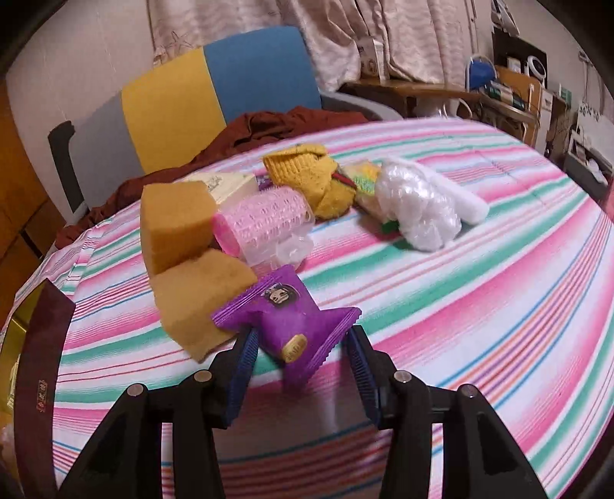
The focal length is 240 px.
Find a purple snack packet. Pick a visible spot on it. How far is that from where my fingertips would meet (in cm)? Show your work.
Where the fingertips would meet: at (303, 333), depth ≈ 12.9 cm
Purple snack packet: at (299, 333), depth ≈ 11.1 cm
Ahead = object depth − fingertip depth = 11.1 − 12.9 = -1.8 cm
Right of the fingertips ≈ -0.2 cm
Down from the fingertips ≈ -0.5 cm
Straight-line distance = √(ahead² + right² + down²) = √((-1.8)² + (-0.2)² + (-0.5)²) = 1.9 cm
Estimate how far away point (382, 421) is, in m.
0.061
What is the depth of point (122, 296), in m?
0.189
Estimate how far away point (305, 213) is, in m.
0.171
